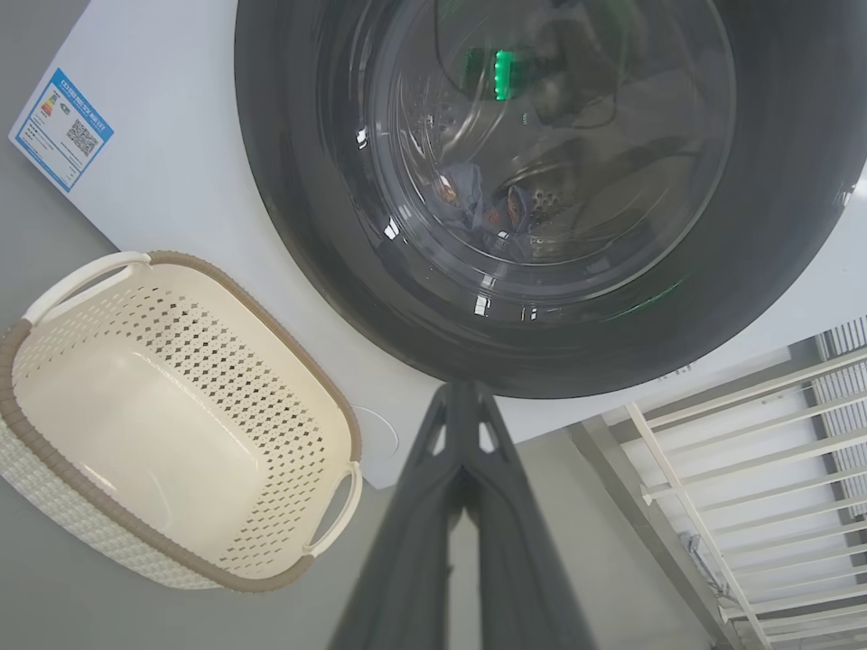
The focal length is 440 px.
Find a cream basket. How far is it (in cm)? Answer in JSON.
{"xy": [77, 378], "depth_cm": 42.7}
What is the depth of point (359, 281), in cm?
42.4
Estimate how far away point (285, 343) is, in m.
0.495
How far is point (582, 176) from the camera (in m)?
0.419
